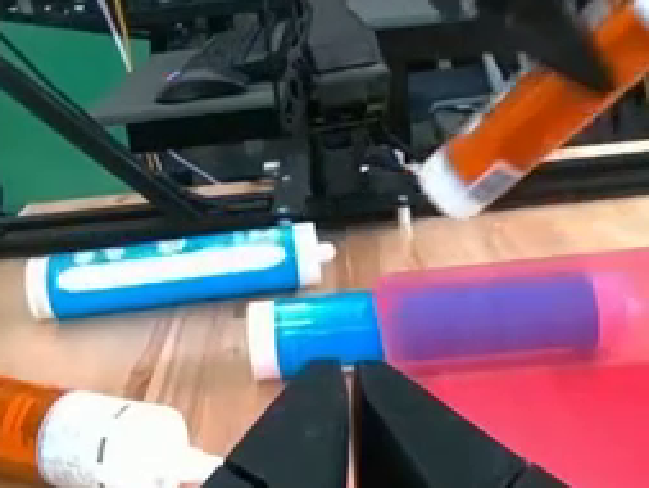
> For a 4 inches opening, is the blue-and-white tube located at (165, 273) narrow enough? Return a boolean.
true
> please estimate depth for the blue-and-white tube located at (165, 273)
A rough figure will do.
60 centimeters
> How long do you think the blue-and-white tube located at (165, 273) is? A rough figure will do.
23 centimeters
